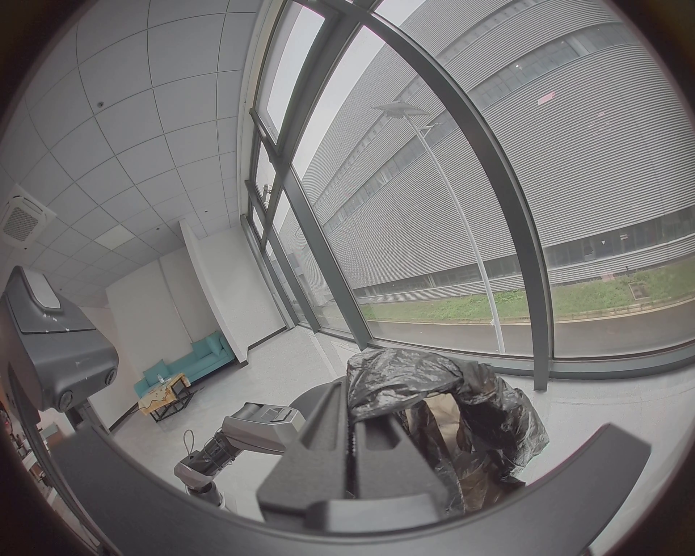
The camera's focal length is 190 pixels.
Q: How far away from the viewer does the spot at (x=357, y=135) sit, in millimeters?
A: 887mm
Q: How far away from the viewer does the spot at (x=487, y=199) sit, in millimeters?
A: 572mm
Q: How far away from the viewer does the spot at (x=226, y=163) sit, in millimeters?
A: 2728mm
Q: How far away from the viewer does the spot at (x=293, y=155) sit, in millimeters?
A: 1439mm
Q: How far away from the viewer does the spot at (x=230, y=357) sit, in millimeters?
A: 4359mm
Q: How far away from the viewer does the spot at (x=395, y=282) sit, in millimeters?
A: 1186mm
